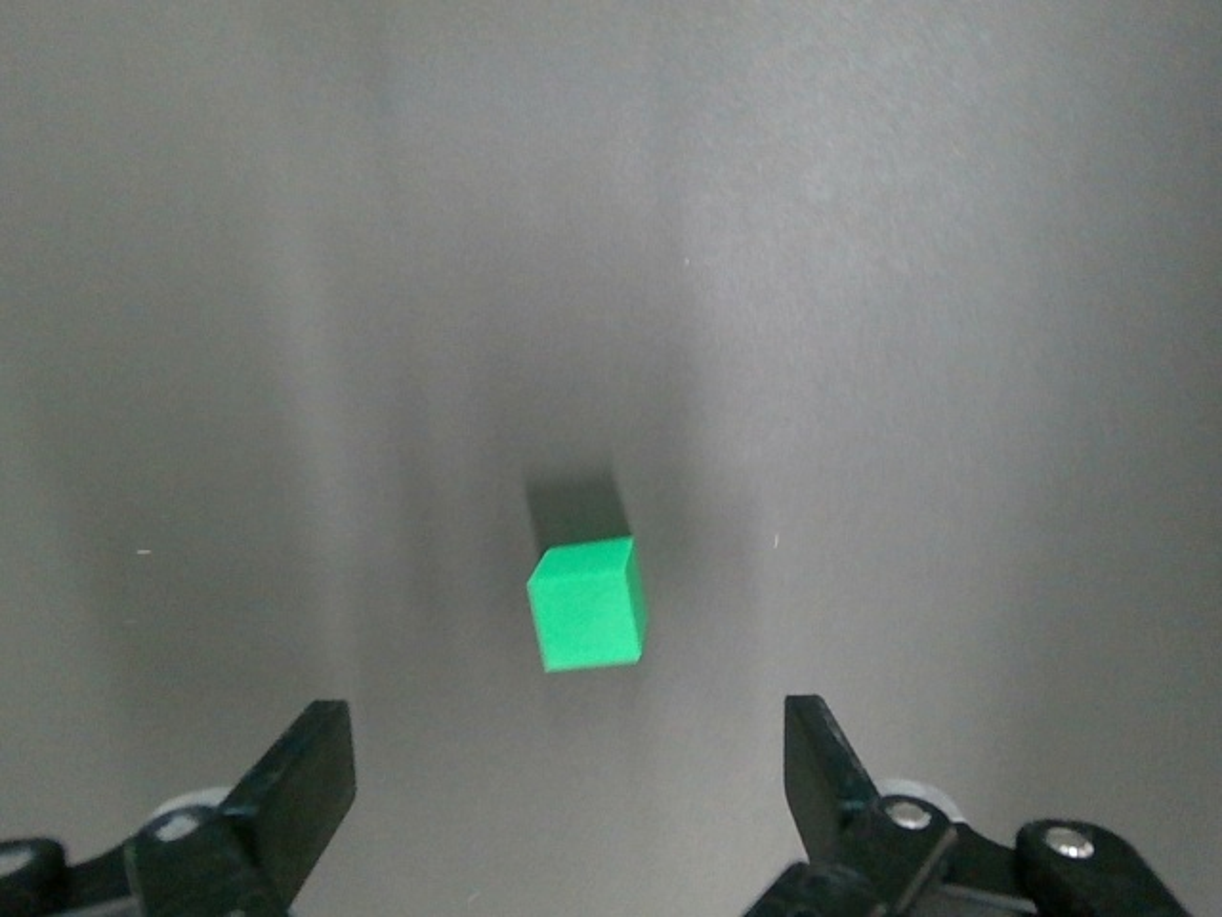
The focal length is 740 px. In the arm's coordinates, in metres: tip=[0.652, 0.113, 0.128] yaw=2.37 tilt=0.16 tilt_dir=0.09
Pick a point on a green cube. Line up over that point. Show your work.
Green cube: pixel (587, 602)
Spot straight below the gripper: (616, 587)
Error right in the image ≈ -0.011 m
Error up in the image ≈ -0.006 m
Image right, in the arm's axes = (cos(yaw), sin(yaw)) = (cos(2.37), sin(2.37)) = (-0.717, 0.697)
Image up, in the arm's axes = (-sin(yaw), cos(yaw)) = (-0.697, -0.717)
Move = error right · image right + error up · image up = -0.011 · (-0.717, 0.697) + (-0.006) · (-0.697, -0.717) = (0.012, -0.003) m
Target = tip + move = (0.652, 0.113) + (0.012, -0.003) = (0.664, 0.110) m
Distance to move = √(0.012² + (-0.003)²) = 0.012 m
Lined up before the move (within 0.02 m)? 0.012 < 0.02, so yes
